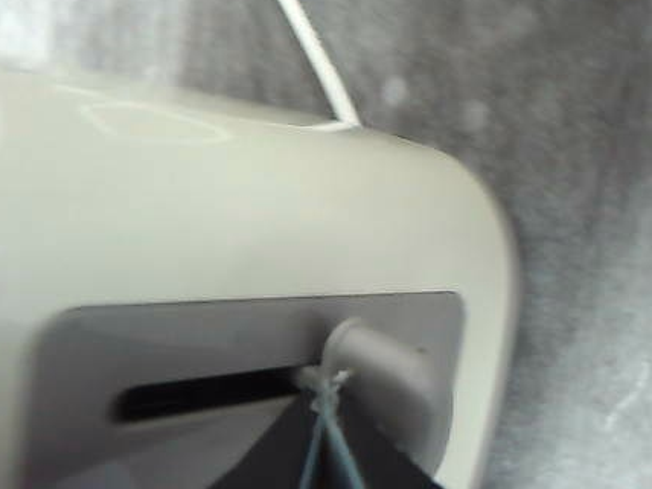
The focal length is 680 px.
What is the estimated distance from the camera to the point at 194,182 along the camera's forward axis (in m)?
0.125

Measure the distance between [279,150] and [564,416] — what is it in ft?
0.404

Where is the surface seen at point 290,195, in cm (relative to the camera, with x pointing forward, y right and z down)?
(13.8, -0.7, -1.0)

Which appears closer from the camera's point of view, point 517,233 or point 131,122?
point 131,122

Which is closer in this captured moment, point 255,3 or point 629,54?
point 629,54

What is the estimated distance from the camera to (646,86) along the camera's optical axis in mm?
187

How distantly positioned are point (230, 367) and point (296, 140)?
0.053 m

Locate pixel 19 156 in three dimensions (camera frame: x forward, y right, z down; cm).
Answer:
(10.7, -4.7, -1.4)

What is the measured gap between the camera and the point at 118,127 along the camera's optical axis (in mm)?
122

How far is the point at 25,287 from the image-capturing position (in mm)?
102

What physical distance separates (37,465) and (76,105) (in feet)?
0.198

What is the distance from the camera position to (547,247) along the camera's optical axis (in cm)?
20.8

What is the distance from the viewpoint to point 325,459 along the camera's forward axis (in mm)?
111

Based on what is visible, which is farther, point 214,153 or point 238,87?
point 238,87

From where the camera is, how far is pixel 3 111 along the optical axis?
4.36 inches

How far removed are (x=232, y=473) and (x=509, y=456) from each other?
147mm

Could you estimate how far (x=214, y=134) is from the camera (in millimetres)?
136

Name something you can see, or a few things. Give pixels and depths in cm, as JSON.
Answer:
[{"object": "grey button", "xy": [370, 358], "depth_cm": 13.7}]
